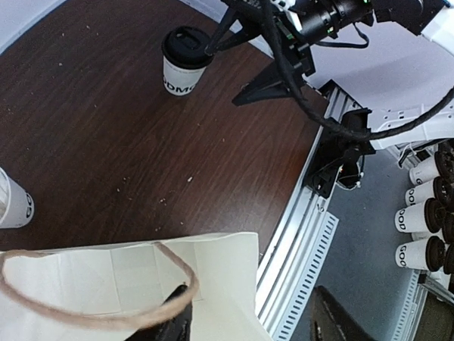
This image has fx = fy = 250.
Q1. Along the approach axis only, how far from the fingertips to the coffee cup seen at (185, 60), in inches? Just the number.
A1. 13.1

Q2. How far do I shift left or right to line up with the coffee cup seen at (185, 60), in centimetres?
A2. left: 10.1

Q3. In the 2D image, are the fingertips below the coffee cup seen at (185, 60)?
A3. yes

